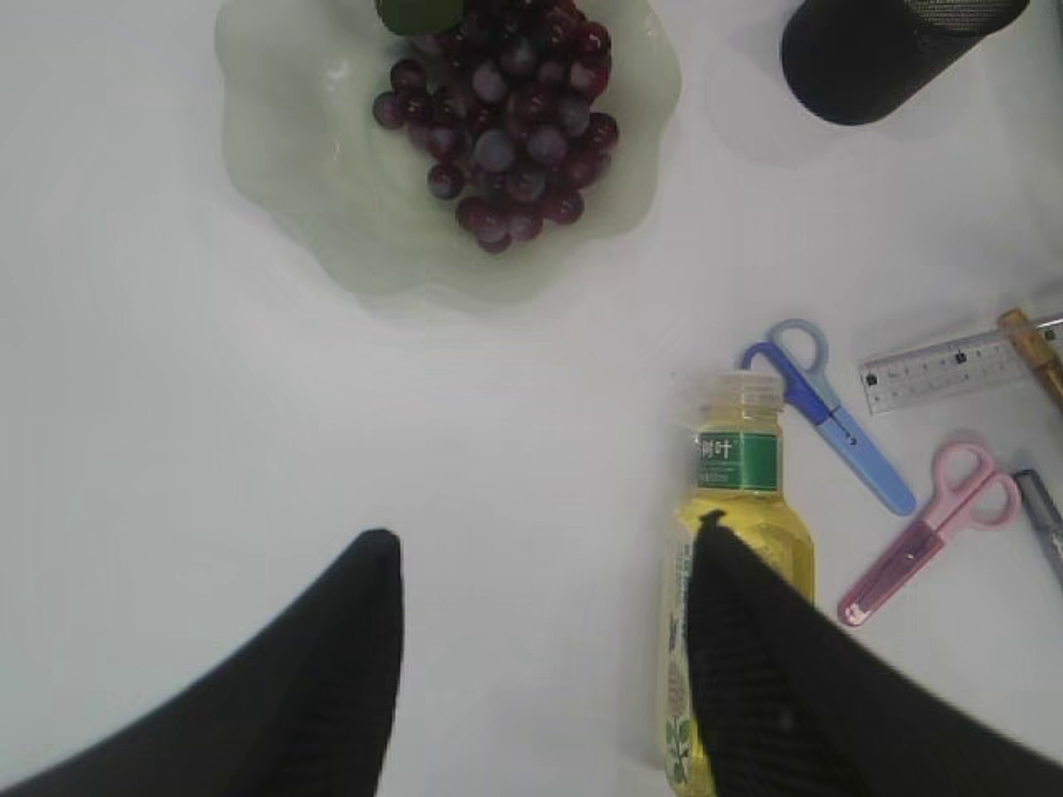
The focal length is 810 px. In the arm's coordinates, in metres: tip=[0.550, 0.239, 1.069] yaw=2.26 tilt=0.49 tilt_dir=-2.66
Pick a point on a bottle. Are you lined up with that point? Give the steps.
Bottle: at (738, 498)
Going straight down, the gripper lands at: (473, 499)
Gap right in the picture ≈ 0.124 m
Gap up in the picture ≈ 0.003 m
Picture right, in the arm's axes = (cos(yaw), sin(yaw)) = (cos(2.26), sin(2.26)) = (-0.636, 0.772)
Picture up, in the arm's axes = (-sin(yaw), cos(yaw)) = (-0.772, -0.636)
Move = gap right × picture right + gap up × picture up = 0.124 × (-0.636, 0.772) + 0.003 × (-0.772, -0.636) = (-0.081, 0.094) m
Target = tip + move = (0.550, 0.239) + (-0.081, 0.094) = (0.469, 0.333) m
Length of the move = √((-0.081)² + 0.094²) = 0.124 m
Lined up (within 0.02 m)? 0.124 ≥ 0.02, so no
